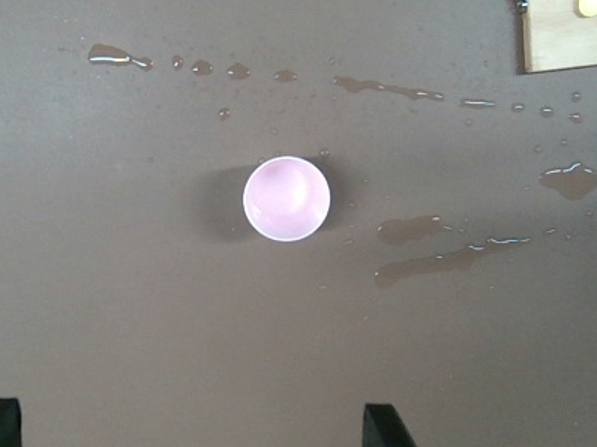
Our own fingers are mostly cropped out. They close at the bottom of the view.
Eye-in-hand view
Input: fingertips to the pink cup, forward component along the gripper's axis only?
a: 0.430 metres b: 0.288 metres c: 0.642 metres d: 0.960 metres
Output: a: 0.430 metres
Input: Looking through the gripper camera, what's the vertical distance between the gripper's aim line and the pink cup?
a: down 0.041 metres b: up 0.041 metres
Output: b: up 0.041 metres
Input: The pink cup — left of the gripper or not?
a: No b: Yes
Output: a: No
